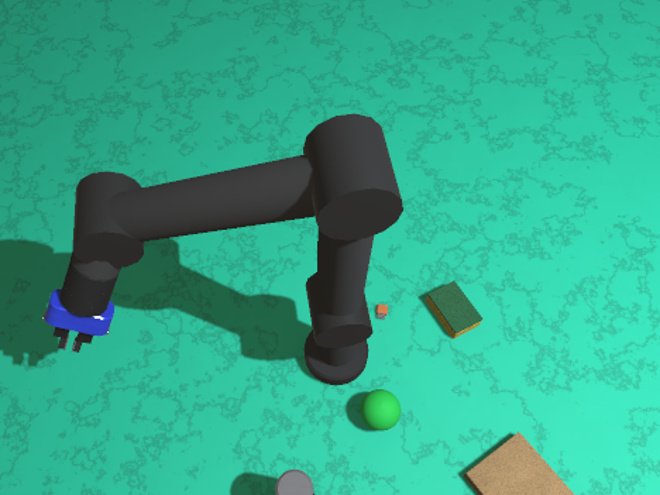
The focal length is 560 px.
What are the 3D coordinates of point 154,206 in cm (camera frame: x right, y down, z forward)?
(-20.2, -4.6, 63.7)

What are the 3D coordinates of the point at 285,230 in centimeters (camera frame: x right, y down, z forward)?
(-9.3, -3.2, 113.7)

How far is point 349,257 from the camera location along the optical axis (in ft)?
2.109

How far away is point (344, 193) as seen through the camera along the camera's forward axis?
1.695 feet

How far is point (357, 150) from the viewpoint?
0.539 m

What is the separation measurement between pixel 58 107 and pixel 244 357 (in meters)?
0.785

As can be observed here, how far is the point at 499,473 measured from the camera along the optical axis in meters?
0.879

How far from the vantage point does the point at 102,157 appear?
1.234 m

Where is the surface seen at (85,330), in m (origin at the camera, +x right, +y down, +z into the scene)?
(-0.343, 0.116, 0.759)

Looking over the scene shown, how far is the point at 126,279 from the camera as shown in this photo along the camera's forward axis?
3.523 feet

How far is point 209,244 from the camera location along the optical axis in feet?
3.668

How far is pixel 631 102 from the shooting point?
1.321 m

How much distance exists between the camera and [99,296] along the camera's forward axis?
72.9 centimetres
